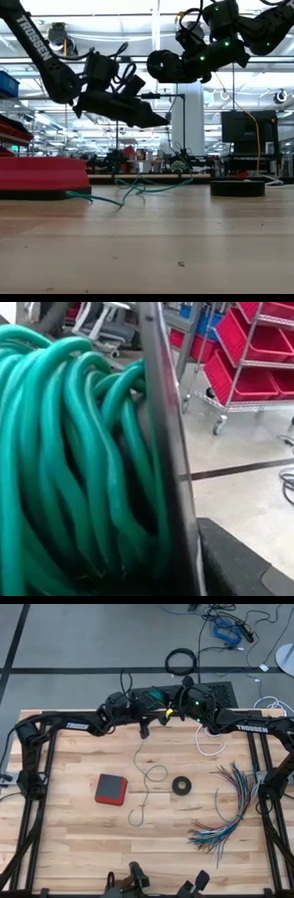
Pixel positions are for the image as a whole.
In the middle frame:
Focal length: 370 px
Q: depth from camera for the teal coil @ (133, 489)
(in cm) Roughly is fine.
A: 8 cm from the camera.
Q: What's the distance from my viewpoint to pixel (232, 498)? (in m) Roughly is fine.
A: I'd estimate 2.15 m.
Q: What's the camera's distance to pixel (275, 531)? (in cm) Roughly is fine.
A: Estimated at 194 cm.
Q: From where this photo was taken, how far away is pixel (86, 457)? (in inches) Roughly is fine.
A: Depth: 3 in.
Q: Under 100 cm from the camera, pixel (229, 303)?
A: no
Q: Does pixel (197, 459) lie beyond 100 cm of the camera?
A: yes
